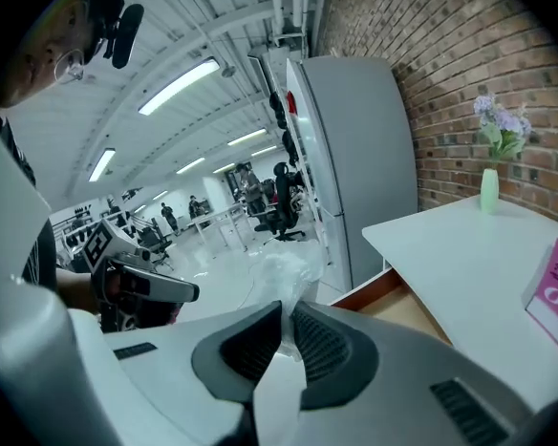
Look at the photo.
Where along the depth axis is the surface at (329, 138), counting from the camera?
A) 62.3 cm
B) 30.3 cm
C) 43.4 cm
A
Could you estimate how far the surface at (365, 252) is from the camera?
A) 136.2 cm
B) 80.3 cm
B
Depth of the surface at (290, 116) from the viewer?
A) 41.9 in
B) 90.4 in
A
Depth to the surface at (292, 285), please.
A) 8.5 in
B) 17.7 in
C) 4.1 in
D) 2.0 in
C
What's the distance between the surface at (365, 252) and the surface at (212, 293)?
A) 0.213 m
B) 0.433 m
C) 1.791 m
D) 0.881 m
C
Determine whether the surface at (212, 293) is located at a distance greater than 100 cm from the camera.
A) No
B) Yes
B
